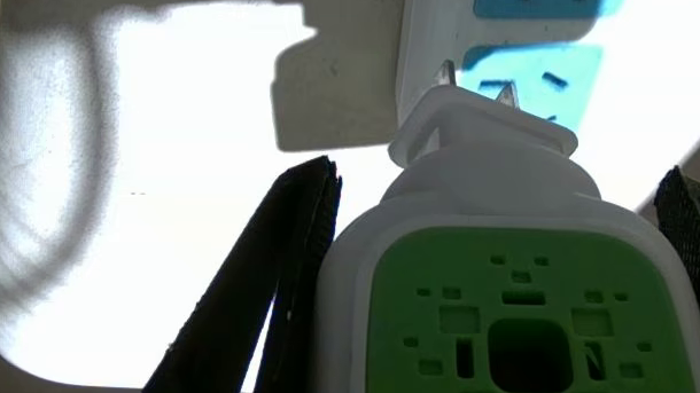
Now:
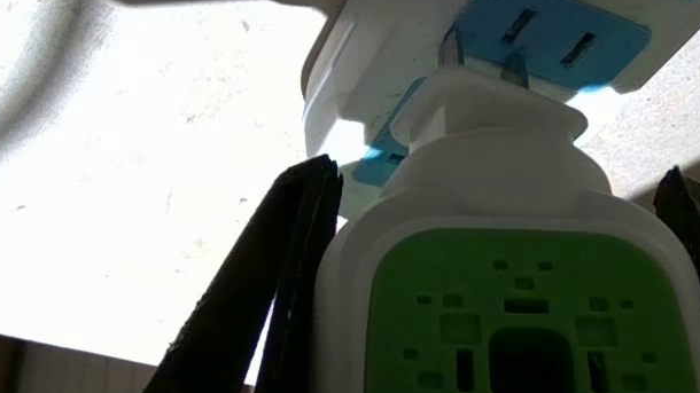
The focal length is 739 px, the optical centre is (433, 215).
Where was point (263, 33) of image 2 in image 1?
[348, 74]
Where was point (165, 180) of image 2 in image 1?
hidden
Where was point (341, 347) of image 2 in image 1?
on the gripper
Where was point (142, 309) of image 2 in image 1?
hidden
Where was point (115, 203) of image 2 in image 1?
hidden
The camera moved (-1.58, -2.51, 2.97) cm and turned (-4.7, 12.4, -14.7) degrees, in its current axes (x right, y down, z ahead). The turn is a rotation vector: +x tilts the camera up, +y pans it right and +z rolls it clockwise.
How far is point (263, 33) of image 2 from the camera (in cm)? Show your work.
Match in image 1: (348, 74)
Lens distortion: small
Without the rotation = (348, 74) rotated by (4.7, -12.4, 14.7) degrees = (228, -37)
Disparity in y = -37 − 33 = -70 px
Pixels from centre = -37 − 215 = -252 px
Depth = (focal length × move down − pixels from centre × move ahead) ÷ disparity = (739 × (-2.51) − (-252) × 2.97) ÷ (-70) = (-1854.89 − (-748.44)) ÷ (-70) = -1106.45 ÷ (-70) = 15.8 cm
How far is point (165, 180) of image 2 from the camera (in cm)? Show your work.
Match in image 1: hidden, so can't triangulate
Depth ≈ 19.8 cm
